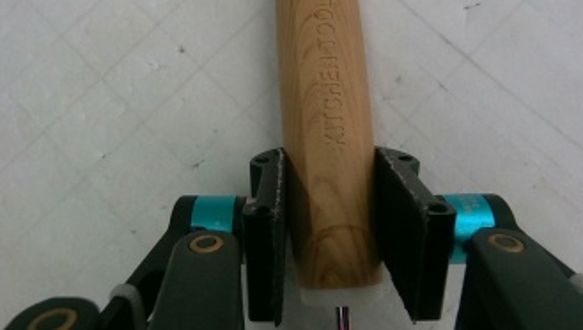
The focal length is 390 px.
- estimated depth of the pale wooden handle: 8.7 centimeters
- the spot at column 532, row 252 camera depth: 6.4 centimeters
